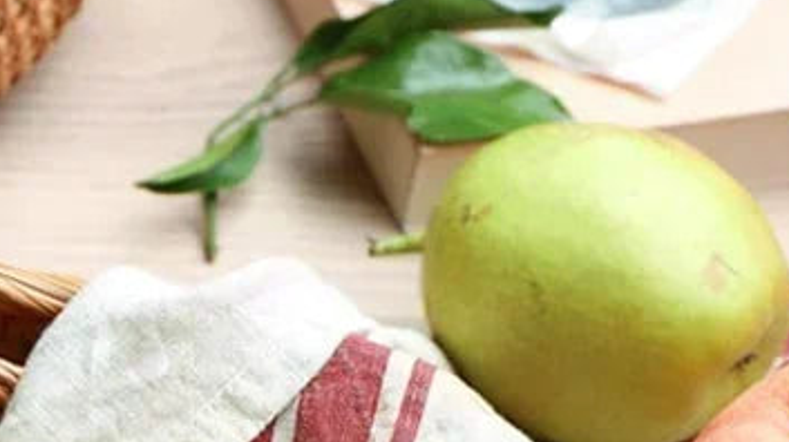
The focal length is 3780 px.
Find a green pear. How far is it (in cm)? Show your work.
Pixel: (604, 286)
Edges: (430, 224), (778, 349)
Apparent size = √((778 − 430)² + (349 − 224)²) = 370 px
True size ≈ 7.1 cm
Depth = focal length × true size ÷ apparent size = 3780 × 7.1 ÷ 370 = 72.5 cm
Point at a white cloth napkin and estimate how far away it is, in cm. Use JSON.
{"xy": [571, 34], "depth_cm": 80.7}
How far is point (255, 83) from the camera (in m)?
0.838
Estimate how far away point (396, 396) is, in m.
0.675
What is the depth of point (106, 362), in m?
0.686
